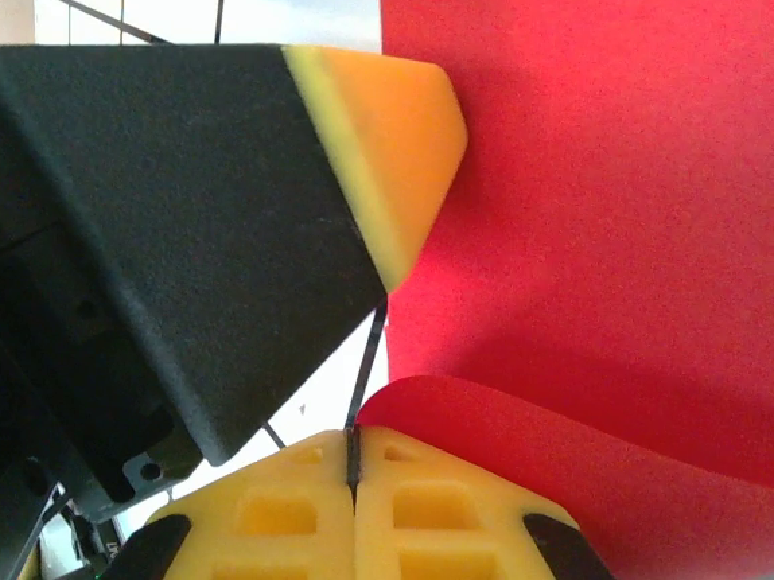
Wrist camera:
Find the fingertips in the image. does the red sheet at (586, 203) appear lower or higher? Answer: higher
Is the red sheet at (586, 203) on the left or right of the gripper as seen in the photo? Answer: right
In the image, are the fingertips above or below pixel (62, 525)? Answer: above
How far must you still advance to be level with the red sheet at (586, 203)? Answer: 1.0 centimeters
